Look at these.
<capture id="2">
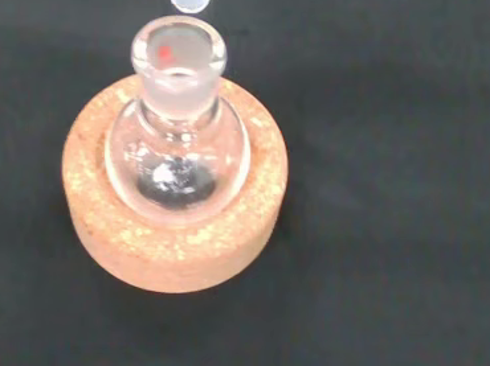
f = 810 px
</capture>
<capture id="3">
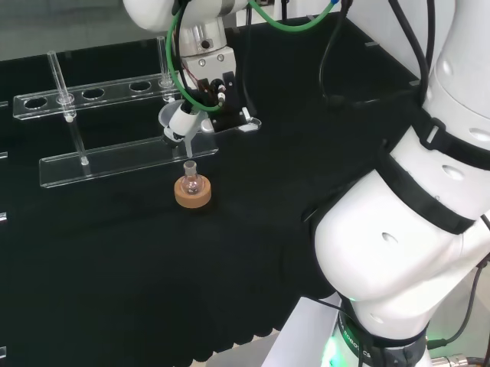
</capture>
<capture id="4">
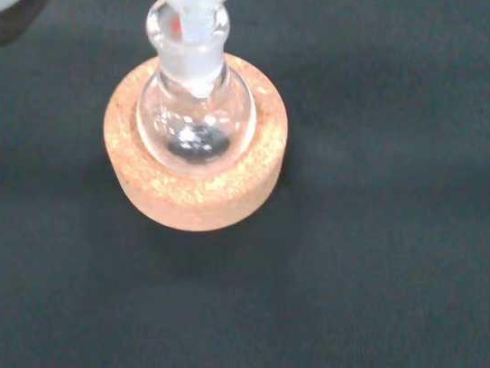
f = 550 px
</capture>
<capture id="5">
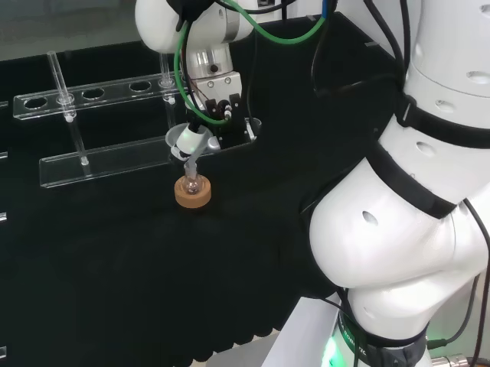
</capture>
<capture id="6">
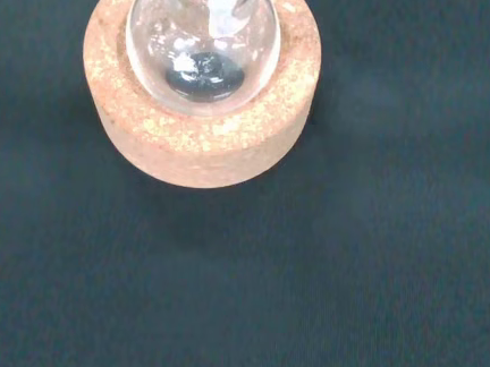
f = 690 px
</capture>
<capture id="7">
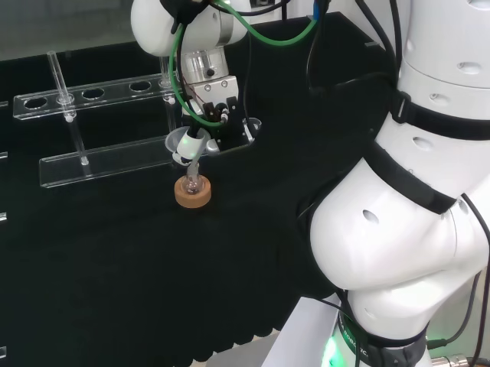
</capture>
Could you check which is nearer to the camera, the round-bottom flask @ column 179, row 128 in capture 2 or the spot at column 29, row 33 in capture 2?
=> round-bottom flask @ column 179, row 128 in capture 2
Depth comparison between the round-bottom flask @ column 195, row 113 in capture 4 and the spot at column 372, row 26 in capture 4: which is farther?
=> spot at column 372, row 26 in capture 4
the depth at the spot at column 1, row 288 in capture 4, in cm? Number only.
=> 22.8
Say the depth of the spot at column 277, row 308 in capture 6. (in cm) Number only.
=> 22.6
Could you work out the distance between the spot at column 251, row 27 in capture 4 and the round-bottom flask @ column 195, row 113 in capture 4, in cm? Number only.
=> 10.2
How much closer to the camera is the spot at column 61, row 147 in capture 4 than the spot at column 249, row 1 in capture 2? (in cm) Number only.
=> 9.4
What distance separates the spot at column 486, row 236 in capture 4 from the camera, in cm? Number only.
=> 24.9
